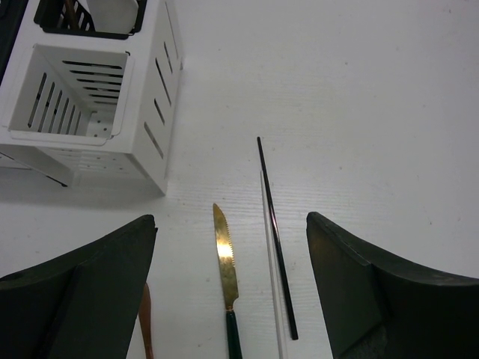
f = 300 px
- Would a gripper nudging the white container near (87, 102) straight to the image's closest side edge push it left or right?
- Left.
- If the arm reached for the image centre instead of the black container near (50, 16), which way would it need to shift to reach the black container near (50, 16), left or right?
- Left.
